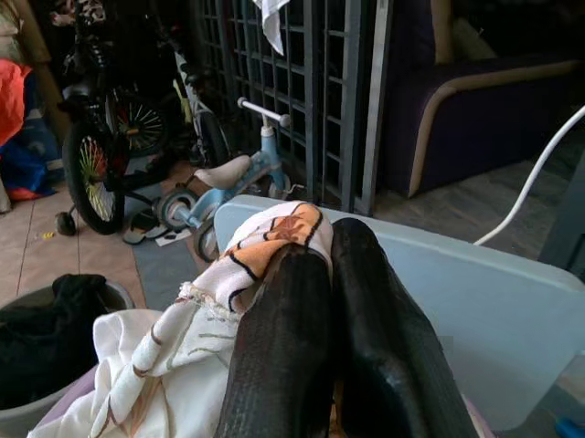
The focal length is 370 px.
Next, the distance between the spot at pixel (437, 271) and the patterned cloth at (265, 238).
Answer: Roughly 30.0 centimeters
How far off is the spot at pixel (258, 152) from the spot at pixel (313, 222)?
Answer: Roughly 131.4 centimeters
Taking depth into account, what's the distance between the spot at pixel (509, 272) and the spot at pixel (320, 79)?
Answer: Roughly 105.2 centimeters
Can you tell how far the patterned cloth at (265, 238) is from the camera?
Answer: Roughly 8.5 centimeters
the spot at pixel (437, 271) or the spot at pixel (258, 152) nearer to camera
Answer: The spot at pixel (437, 271)
